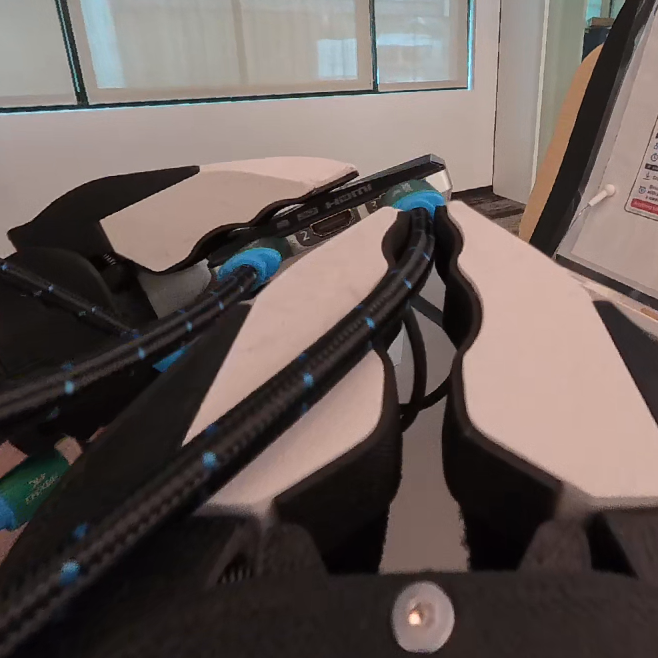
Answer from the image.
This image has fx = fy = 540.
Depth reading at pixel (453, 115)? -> 3.33 m.
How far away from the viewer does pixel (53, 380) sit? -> 0.09 m.
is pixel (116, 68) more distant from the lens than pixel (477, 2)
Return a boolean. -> False
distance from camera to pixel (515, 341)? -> 0.08 m.
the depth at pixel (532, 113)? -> 3.11 m.
